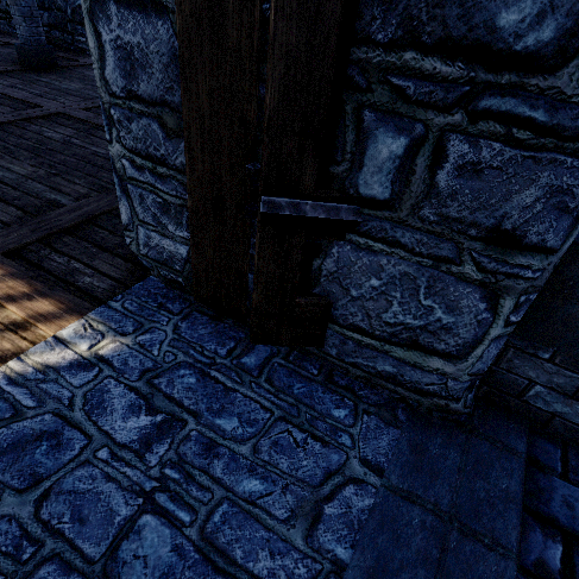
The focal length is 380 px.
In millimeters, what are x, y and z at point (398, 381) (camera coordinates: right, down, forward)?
(584, 498, 2024)

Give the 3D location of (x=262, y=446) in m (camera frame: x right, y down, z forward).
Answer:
(-0.13, 0.76, 1.79)

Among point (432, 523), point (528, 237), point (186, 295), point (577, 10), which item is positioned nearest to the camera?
point (577, 10)

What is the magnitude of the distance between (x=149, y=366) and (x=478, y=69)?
1.97 metres

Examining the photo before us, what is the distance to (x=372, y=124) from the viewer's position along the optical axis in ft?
4.89

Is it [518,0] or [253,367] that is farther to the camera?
[253,367]

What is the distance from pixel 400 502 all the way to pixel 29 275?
274cm

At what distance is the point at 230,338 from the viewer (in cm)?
236

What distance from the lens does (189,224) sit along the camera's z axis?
221cm

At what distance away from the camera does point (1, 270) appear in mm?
2650

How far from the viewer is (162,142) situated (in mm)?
2046

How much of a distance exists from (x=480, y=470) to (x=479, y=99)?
1.61m

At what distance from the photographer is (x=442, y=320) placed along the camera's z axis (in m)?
1.72

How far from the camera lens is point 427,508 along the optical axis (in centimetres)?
163

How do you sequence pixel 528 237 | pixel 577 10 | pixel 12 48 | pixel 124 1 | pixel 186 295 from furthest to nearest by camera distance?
pixel 12 48 → pixel 186 295 → pixel 124 1 → pixel 528 237 → pixel 577 10

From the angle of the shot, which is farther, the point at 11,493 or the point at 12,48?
the point at 12,48

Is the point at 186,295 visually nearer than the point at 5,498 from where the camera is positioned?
No

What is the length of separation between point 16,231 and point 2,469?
2190mm

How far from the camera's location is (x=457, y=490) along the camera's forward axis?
172 centimetres

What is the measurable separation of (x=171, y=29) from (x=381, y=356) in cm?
180

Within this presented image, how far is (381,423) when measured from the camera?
197 cm

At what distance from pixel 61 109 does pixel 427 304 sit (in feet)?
21.1

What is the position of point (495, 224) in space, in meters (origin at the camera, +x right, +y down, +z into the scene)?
(0.75, -0.23, 1.44)
